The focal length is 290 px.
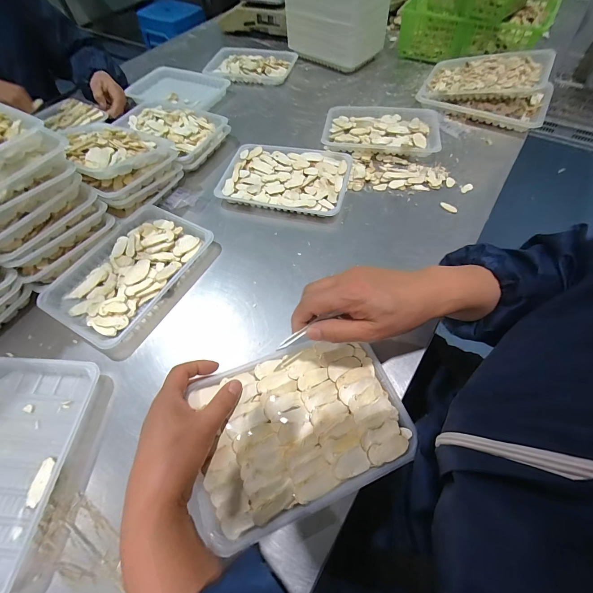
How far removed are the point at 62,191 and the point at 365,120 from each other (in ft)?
1.936

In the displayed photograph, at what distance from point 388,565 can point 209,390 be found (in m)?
0.265

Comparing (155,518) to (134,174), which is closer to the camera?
(155,518)

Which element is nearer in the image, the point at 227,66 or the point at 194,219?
the point at 194,219

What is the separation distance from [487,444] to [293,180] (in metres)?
0.487

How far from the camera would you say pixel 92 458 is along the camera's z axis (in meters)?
0.341

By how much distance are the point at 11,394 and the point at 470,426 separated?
52.5cm

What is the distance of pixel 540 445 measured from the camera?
0.170 metres

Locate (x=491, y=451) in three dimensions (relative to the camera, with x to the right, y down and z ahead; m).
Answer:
(0.127, 0.101, 0.189)

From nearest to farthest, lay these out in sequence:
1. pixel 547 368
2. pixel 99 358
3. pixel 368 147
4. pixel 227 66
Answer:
pixel 547 368
pixel 99 358
pixel 368 147
pixel 227 66

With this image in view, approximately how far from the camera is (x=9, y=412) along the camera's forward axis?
0.366 m

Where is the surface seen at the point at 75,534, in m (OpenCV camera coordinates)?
(-0.232, 0.250, 0.305)

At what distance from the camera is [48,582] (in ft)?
0.935

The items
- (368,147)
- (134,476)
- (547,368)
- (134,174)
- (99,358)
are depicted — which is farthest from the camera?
(368,147)

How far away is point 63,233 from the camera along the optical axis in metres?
0.440

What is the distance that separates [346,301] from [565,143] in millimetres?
2372

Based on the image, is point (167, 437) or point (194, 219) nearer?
point (167, 437)

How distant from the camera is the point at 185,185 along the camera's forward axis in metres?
0.580

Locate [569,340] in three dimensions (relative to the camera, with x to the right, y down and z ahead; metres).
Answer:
(0.192, 0.031, 0.204)

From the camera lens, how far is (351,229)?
49.6 centimetres

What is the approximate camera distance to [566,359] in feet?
0.645

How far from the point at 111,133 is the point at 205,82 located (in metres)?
0.381

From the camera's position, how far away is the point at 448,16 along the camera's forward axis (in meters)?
0.722
